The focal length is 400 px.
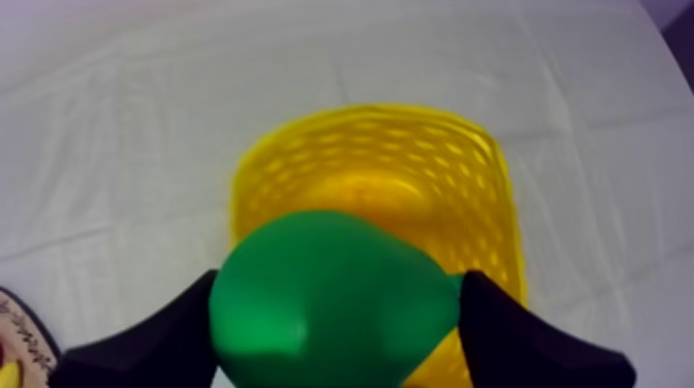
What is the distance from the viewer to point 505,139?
1.217ft

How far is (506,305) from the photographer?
0.309 feet

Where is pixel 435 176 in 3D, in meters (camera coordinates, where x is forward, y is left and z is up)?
(0.332, -0.063, 0.016)

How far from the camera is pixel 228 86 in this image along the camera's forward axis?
0.365 m

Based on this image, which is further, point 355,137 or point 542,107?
point 542,107

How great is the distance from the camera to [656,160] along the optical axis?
1.260 ft

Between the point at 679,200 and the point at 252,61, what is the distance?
51.3 cm

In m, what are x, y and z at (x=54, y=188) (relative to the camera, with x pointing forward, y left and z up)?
(0.323, 0.311, 0.008)

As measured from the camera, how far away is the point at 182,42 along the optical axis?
0.375m

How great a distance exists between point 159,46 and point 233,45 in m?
0.087

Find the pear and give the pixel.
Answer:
(334, 302)

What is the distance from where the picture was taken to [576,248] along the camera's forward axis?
347mm

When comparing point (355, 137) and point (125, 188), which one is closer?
point (355, 137)

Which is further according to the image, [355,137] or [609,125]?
[609,125]

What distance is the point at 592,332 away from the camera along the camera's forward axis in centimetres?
32.5

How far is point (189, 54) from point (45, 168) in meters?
0.199

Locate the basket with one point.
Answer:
(476, 197)

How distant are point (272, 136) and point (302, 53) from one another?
0.570ft

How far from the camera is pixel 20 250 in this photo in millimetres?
303
